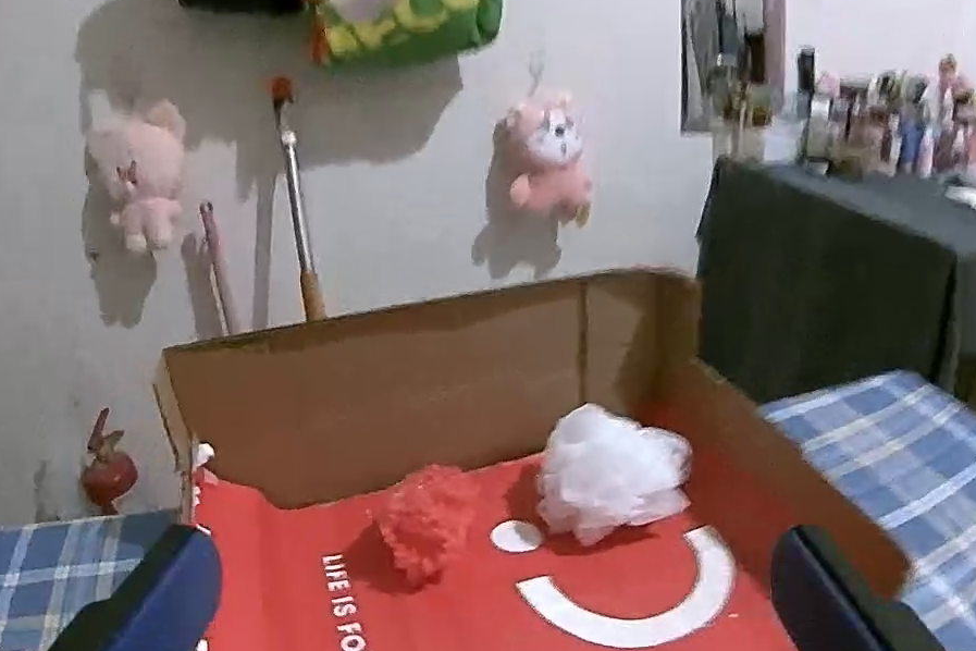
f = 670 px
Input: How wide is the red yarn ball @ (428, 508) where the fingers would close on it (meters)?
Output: Roughly 0.063 meters.
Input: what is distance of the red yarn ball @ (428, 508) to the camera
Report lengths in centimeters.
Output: I'd say 37.7 centimeters.
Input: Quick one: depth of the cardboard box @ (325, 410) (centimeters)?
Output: I'd say 43.3 centimeters.
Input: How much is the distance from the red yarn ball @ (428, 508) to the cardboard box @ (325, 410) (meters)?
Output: Roughly 0.106 meters.
